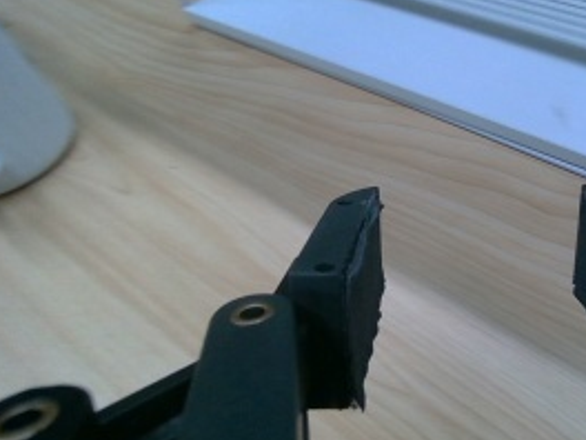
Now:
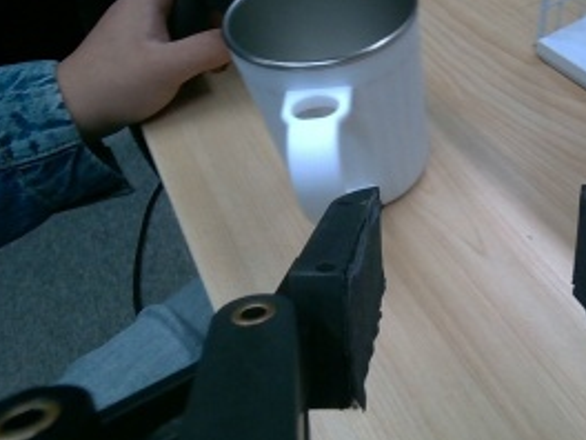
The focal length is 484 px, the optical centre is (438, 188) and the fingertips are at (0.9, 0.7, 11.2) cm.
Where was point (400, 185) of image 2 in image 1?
[40, 162]
